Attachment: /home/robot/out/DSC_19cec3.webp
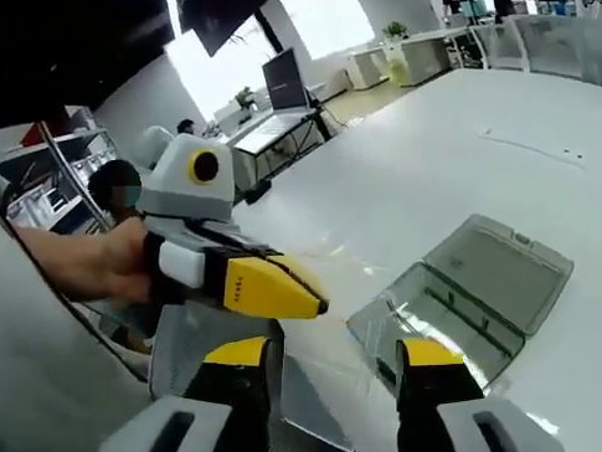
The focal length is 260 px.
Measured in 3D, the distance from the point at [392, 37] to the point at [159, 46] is 3.7 metres.
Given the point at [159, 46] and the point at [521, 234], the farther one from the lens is the point at [159, 46].
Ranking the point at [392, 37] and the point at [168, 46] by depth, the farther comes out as the point at [392, 37].
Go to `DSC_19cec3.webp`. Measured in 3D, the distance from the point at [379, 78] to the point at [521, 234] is 4.8 metres.
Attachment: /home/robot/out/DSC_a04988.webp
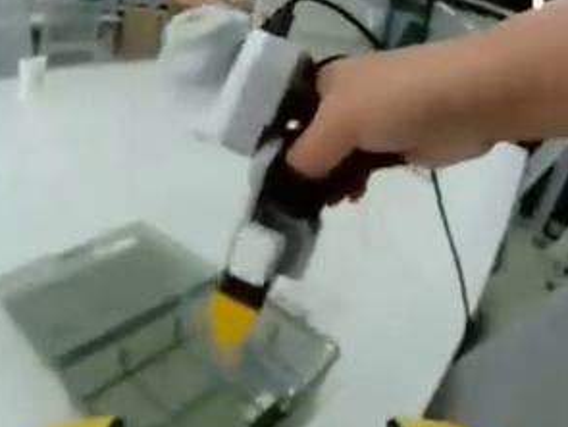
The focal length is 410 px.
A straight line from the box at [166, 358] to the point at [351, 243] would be 0.3 metres long.
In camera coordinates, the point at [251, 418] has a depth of 0.3 metres.
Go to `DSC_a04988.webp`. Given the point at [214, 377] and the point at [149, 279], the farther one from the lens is the point at [149, 279].
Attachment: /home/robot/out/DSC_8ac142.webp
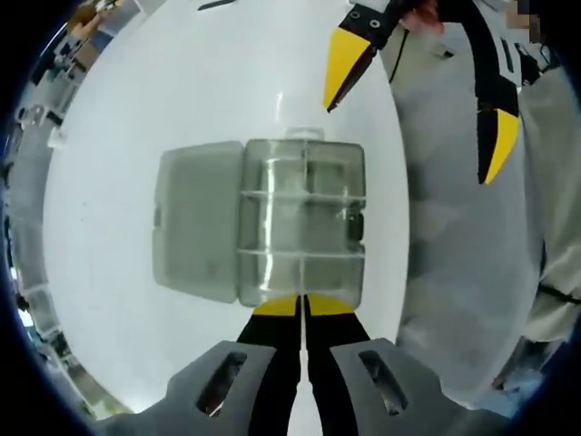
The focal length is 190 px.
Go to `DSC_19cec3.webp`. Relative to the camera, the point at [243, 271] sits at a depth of 0.1 metres.
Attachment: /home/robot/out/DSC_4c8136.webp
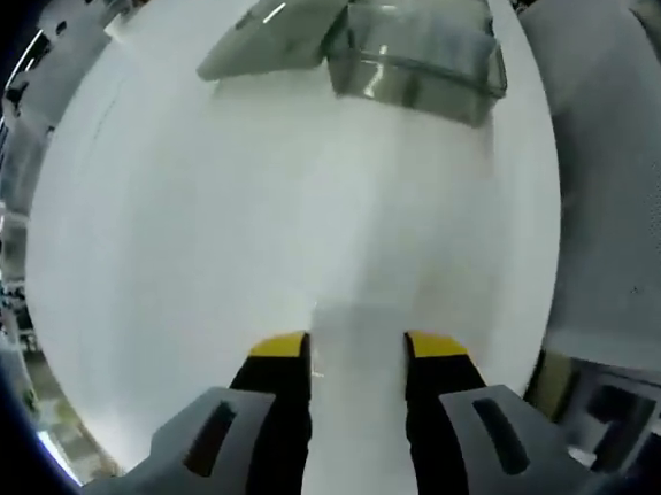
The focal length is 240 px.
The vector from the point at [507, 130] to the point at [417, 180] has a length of 0.1 metres.
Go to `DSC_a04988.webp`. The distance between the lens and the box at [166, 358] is 0.3 metres.
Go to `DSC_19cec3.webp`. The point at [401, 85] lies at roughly 3.5 metres from the camera.
